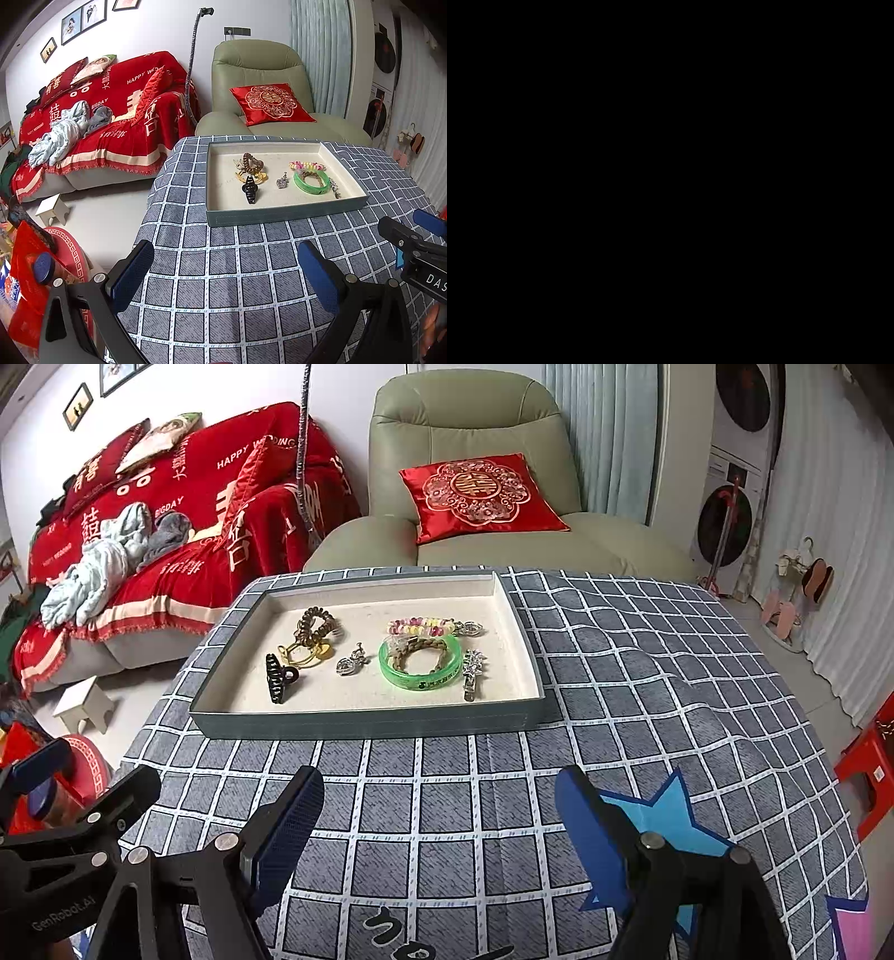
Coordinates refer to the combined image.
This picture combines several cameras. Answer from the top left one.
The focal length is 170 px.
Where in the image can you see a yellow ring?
(258, 177)

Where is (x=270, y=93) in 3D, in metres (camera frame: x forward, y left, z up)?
(0.893, -0.267, 0.588)

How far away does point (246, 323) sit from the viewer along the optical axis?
14.5 cm

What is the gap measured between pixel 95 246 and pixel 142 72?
4.473ft

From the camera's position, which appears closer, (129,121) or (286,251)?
(286,251)

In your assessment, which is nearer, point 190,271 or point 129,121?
point 190,271

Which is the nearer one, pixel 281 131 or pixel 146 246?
pixel 146 246

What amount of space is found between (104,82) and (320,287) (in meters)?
1.771

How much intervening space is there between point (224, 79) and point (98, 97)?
1.127 meters

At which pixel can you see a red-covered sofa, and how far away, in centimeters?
[109,142], 81.4 centimeters

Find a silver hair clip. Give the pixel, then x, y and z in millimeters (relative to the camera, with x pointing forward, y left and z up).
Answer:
(335, 187), at (290, -214, 7)

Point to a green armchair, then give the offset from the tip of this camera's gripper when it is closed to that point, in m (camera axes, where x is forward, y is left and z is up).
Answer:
(260, 92), offset (0.769, -0.208, 0.625)

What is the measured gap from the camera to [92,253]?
77.8 cm

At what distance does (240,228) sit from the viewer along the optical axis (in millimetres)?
245

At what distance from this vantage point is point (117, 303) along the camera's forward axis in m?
0.053

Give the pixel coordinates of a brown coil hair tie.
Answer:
(252,164)

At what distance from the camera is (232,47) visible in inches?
36.87

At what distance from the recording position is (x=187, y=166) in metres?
0.362

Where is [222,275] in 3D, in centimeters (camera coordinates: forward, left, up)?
(19.2, 0.3, -10.0)

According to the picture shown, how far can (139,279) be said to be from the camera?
2.99 inches

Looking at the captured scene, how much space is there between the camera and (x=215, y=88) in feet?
3.518

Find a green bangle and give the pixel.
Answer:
[312,182]

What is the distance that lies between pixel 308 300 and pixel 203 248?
0.152 meters
